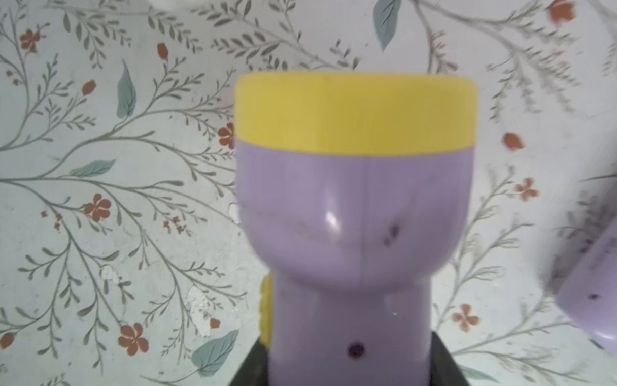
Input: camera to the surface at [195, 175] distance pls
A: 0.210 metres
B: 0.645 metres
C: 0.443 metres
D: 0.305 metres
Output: A
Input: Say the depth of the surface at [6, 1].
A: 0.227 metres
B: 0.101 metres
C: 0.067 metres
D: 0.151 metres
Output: A
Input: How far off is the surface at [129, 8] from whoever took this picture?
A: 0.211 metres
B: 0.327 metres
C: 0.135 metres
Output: A
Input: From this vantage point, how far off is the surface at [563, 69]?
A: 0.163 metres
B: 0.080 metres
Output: A
